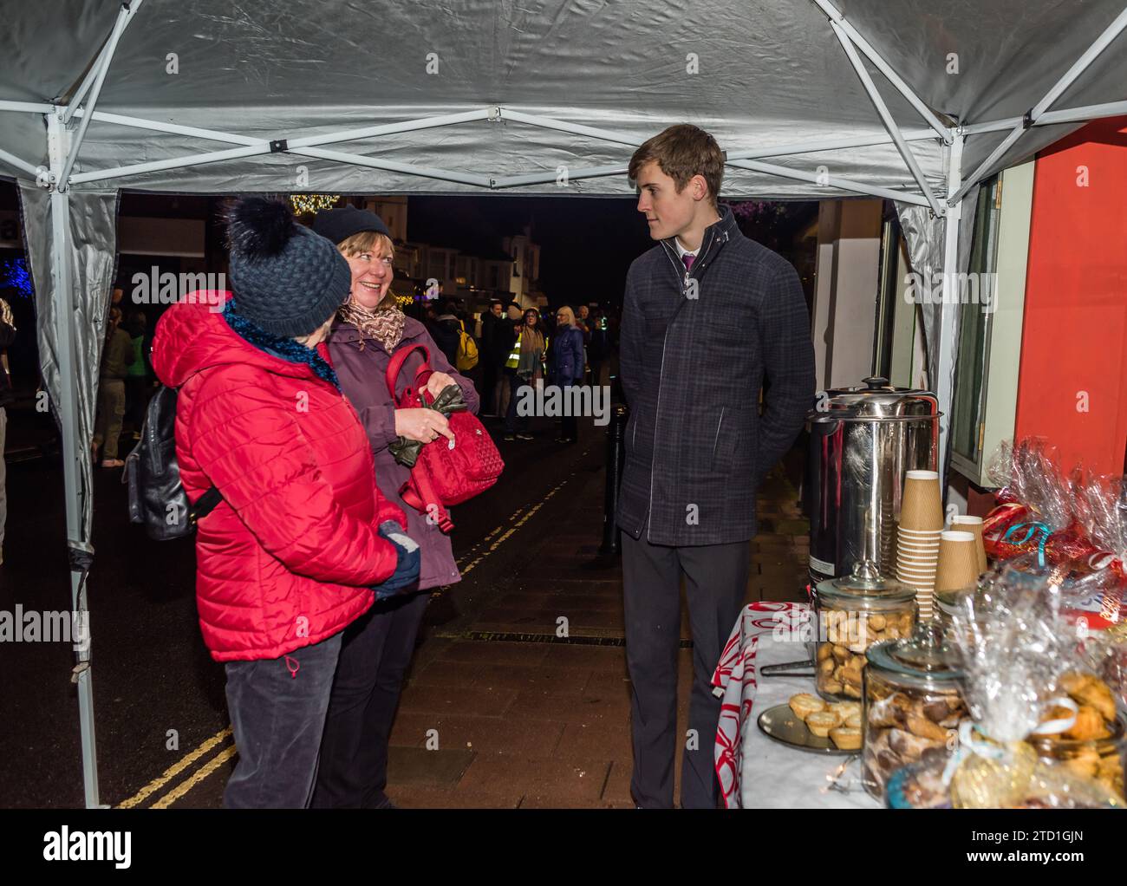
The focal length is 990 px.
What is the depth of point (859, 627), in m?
2.33
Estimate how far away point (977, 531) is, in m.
2.78
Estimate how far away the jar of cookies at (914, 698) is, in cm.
184.3
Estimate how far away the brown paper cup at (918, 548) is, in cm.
266.8
